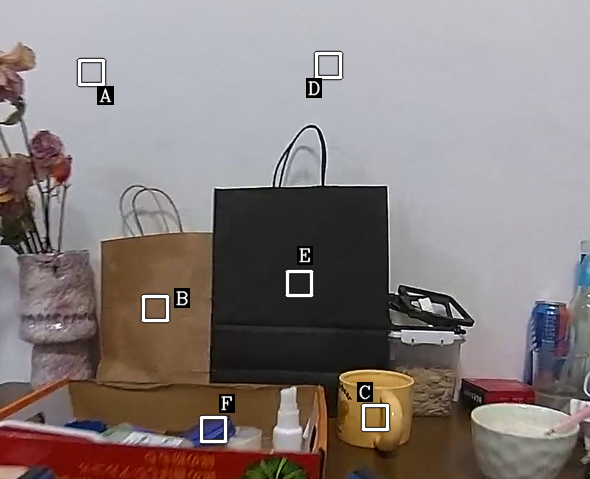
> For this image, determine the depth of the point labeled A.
91.6 cm
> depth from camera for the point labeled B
81.9 cm
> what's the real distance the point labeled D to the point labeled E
37.6 cm
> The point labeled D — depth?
87.0 cm
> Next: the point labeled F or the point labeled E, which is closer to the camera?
The point labeled F
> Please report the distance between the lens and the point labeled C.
59.6 cm
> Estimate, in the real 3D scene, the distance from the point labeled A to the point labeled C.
76.5 cm
